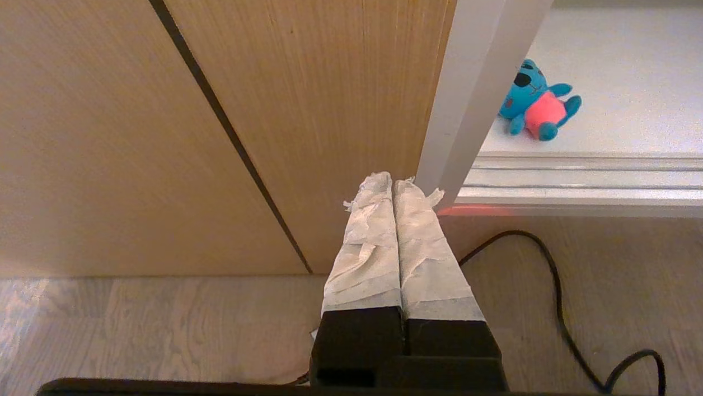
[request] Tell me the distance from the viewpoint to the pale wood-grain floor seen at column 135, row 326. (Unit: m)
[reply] 0.694 m
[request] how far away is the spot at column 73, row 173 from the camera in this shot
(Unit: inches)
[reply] 13.7 in
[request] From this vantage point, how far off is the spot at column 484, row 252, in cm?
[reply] 73.0 cm
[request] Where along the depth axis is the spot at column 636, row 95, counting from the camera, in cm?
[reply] 78.1 cm
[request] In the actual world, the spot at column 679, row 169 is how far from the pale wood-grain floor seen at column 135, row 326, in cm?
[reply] 110.8 cm
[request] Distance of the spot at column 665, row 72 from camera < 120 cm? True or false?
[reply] true
